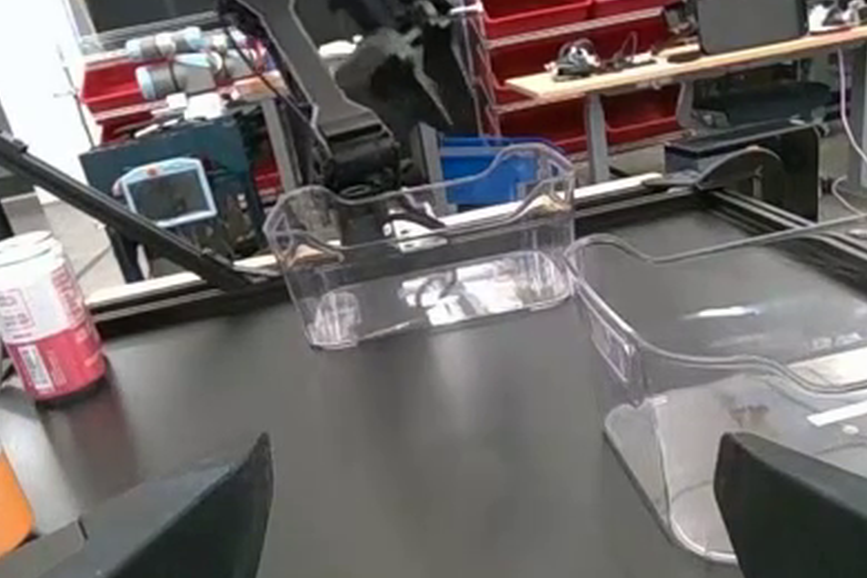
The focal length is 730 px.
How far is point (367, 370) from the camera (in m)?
0.555
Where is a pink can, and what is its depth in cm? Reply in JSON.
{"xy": [30, 285], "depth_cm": 57.7}
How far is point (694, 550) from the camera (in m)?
0.316
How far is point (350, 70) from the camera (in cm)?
57.6
